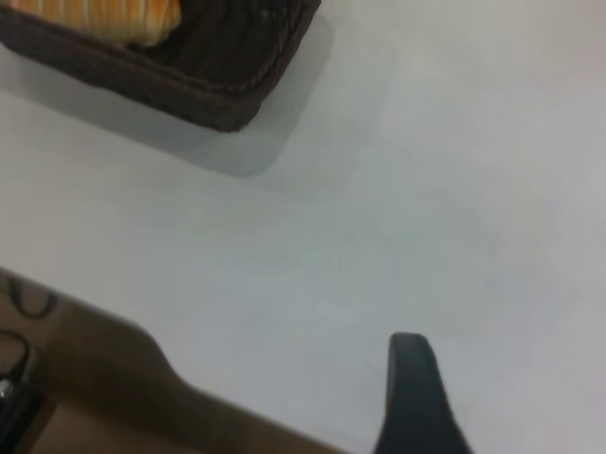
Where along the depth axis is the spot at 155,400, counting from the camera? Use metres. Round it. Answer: Somewhere near 1.25 metres.
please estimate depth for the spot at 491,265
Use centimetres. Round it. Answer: Looks like 46 centimetres.
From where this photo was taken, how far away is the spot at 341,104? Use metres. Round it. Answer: Depth: 0.52 metres.
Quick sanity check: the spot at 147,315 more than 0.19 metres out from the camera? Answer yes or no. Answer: yes
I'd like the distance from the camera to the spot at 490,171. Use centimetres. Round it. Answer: That's 50 centimetres.
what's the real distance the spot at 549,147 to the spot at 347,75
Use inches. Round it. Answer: roughly 8 inches
